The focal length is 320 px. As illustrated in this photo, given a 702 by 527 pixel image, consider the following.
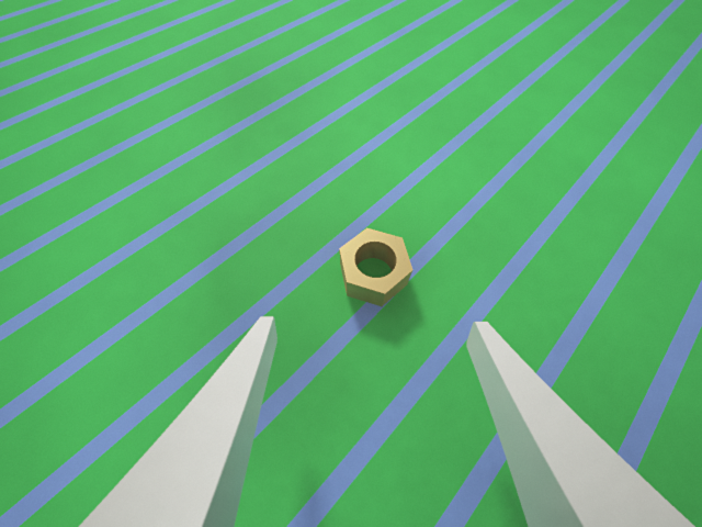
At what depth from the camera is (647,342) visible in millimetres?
152

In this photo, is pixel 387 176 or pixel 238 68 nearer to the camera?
pixel 387 176

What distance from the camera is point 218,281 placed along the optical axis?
0.543 feet

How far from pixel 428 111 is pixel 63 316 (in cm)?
25.3

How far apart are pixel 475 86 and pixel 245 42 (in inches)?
7.82

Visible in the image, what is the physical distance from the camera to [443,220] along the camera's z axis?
185 mm

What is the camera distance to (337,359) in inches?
5.78

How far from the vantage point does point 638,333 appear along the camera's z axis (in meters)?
0.154

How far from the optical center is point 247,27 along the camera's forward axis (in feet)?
0.940

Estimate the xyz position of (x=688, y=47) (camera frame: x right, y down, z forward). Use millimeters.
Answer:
(294, -188, 276)

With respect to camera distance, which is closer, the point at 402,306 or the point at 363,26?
the point at 402,306

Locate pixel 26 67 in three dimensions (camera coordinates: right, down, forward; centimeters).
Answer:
(-26.1, -15.8, 25.5)

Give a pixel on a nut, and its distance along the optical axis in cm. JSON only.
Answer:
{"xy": [377, 250], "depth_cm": 16.6}

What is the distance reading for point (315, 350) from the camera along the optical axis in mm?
149

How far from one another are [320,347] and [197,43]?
287mm

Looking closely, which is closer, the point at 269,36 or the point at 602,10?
the point at 269,36

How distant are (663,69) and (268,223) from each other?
34.2cm

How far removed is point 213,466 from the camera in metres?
0.066
